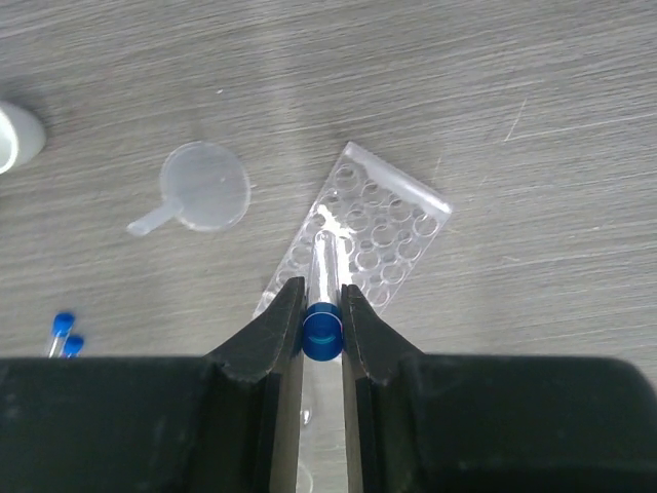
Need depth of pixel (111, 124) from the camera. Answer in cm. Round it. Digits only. 27
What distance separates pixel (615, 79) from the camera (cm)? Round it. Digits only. 25
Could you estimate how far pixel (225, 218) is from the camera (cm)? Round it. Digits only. 29
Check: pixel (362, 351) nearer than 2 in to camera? No.
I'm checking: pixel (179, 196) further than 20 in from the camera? No.
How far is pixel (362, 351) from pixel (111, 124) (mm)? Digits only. 263
